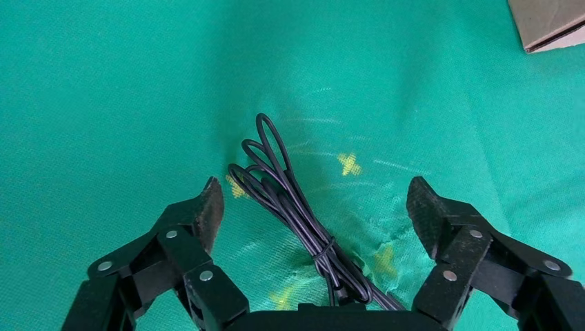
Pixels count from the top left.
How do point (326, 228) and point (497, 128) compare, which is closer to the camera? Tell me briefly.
Point (326, 228) is in front.
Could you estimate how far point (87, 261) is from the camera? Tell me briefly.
About 14.8 cm from the camera.
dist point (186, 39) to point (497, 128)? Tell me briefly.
About 20.1 cm.
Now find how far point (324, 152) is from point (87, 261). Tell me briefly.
Somewhere around 13.4 cm.
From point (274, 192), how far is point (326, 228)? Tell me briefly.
3.5 cm
